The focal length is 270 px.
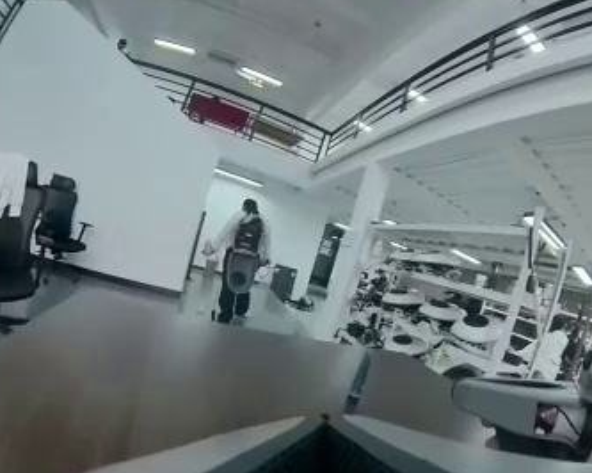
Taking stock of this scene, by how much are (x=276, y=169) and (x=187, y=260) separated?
104.91 inches

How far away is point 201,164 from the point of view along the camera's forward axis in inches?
139.78

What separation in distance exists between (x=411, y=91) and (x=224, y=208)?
14.075 ft

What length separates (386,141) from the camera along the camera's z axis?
305.1 cm

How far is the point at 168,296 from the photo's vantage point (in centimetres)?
339.4

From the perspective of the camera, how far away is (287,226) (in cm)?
635.9

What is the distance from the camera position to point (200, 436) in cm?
28.2

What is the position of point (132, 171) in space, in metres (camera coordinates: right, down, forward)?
(-2.050, -0.862, 3.193)

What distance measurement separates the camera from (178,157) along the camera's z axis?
11.204ft

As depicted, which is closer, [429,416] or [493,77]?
[429,416]

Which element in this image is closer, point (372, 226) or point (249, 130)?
point (372, 226)

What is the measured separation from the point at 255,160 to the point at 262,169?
0.216 meters

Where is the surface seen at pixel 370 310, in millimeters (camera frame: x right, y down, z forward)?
(693, 679, 2364)

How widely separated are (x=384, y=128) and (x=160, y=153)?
274.9 centimetres

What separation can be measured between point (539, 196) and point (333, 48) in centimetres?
539.7

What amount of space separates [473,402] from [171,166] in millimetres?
3818

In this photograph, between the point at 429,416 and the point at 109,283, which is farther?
the point at 109,283

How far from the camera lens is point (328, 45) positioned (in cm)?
571.3

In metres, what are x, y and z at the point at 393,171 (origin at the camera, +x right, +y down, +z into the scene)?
(1.387, -0.969, 3.747)

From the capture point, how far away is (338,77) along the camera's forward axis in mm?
6270

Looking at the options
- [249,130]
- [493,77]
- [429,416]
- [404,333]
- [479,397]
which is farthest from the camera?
[249,130]

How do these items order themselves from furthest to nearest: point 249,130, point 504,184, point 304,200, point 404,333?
1. point 304,200
2. point 249,130
3. point 504,184
4. point 404,333

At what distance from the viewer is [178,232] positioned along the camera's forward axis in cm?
347.5
